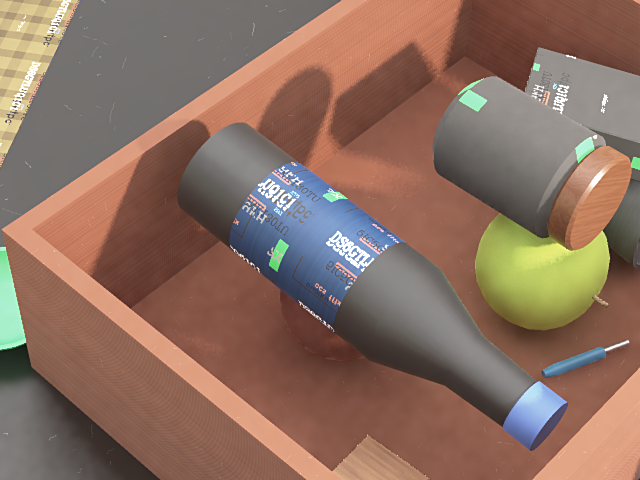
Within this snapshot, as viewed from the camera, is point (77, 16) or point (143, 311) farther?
point (77, 16)

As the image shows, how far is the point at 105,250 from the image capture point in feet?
2.523

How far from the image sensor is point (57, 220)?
28.33 inches

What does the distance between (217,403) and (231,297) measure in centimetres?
19.7

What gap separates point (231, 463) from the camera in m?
0.664

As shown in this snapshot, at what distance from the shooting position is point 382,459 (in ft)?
2.328

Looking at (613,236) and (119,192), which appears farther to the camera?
(613,236)

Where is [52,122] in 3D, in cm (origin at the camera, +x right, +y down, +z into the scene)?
(-18.2, -8.0, 93.1)

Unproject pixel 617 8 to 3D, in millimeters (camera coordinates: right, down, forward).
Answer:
(186, -145, 858)

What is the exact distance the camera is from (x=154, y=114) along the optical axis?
36.97 inches

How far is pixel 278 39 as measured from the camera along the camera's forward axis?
99.5 centimetres

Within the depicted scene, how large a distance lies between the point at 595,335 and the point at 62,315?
31.8cm

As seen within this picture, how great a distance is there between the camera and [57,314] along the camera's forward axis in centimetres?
71.8

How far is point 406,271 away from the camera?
0.686 metres

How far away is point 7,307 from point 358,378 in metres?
0.215

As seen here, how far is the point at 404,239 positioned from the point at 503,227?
0.324ft

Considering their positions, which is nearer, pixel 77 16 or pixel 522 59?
pixel 522 59
